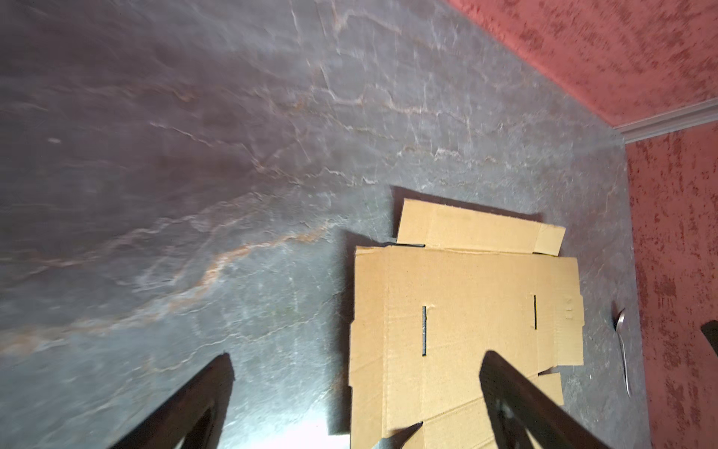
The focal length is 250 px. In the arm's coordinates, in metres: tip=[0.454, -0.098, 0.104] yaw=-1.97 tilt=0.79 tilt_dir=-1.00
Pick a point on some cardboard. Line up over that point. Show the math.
Cardboard: at (462, 296)
Going straight down, the gripper lands at: (289, 324)
Offset right in the image ≈ 0.176 m
Offset up in the image ≈ 0.007 m
Image right, in the arm's axes = (cos(yaw), sin(yaw)) = (cos(-1.97), sin(-1.97)) = (-0.389, -0.921)
Image up, in the arm's axes = (-sin(yaw), cos(yaw)) = (0.921, -0.389)
Move = offset right × image right + offset up × image up = 0.176 × (-0.389, -0.921) + 0.007 × (0.921, -0.389) = (-0.062, -0.165) m
Goal = tip + move = (0.454, -0.098) + (-0.062, -0.165) = (0.392, -0.263) m
Distance to move = √((-0.062)² + (-0.165)²) = 0.176 m
Lined up before the move (within 0.02 m)? 0.176 ≥ 0.02, so no
